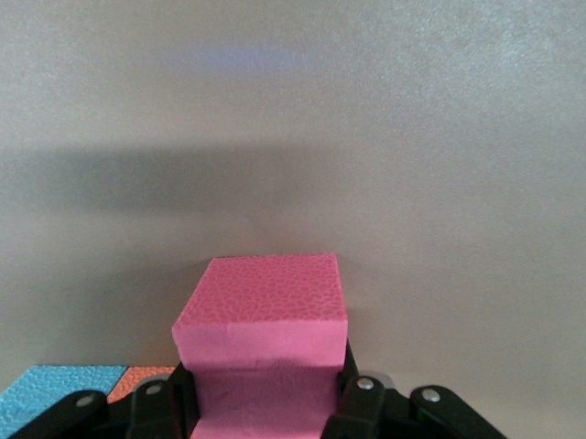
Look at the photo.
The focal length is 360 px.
Determine whether the red block at <263, 311> or point <248, 37> is closer to the camera.
The red block at <263, 311> is nearer the lens.
closer to camera: point <528, 339> or point <78, 422>?
That would be point <78, 422>.
Camera distance of point <135, 132>?
Its depth is about 158 mm.
Now determine: point <489, 412> or point <452, 264>, which is farther from the camera?
Point <489, 412> lies farther out.
Distance of point <492, 382> from the lens?
It's 186 mm away.
The red block at <263, 311> to point <452, 264>, how far?
That's roughly 98 mm.
